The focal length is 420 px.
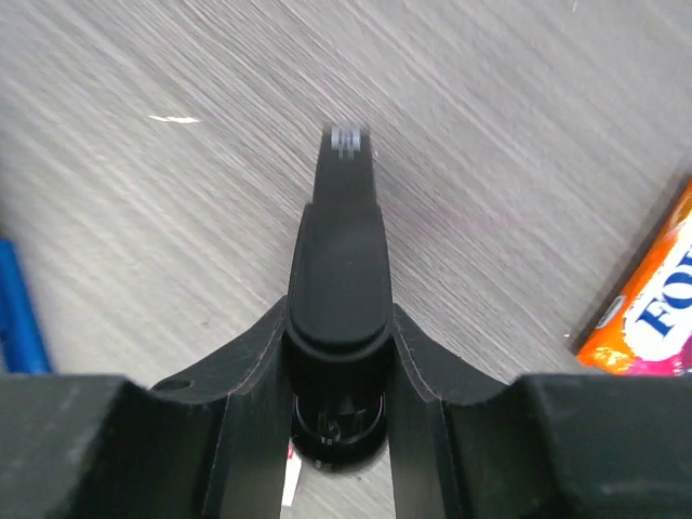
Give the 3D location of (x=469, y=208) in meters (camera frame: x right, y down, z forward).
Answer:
(0.070, -0.029, 0.244)

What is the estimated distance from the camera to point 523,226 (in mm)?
246

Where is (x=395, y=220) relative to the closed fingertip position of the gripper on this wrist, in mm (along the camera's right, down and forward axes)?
(30, -40, 90)

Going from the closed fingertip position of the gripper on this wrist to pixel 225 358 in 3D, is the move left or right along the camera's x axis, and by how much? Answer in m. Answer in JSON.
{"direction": "left", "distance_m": 0.024}

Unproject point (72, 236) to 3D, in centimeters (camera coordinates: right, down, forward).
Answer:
(-14.6, -1.2, 22.3)

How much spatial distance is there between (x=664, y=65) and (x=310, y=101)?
0.219m

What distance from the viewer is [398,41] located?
243mm

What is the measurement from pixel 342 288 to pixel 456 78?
0.186 meters

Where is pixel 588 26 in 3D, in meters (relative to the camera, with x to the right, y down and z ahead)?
(0.146, -0.141, 0.254)

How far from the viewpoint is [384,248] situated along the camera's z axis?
0.423 feet

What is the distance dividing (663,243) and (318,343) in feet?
0.754

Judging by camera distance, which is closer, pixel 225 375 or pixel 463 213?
pixel 225 375

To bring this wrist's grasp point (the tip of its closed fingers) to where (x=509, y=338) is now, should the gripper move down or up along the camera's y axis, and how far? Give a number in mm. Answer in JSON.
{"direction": "down", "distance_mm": 28}

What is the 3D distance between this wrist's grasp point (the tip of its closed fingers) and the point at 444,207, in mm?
120

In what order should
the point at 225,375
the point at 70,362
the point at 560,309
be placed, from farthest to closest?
the point at 560,309 → the point at 70,362 → the point at 225,375

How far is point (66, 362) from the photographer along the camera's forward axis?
0.221m

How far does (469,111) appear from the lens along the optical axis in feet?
0.805

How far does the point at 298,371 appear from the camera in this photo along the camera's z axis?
10.9 cm

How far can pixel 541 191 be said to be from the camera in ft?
0.814

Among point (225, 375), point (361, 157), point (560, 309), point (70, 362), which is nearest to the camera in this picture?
point (225, 375)

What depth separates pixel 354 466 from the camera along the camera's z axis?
0.408 ft

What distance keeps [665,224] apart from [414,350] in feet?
0.768

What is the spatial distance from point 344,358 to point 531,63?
232 mm

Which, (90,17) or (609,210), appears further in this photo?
(609,210)

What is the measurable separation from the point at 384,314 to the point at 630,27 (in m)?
0.271

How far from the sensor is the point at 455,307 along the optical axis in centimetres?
24.1
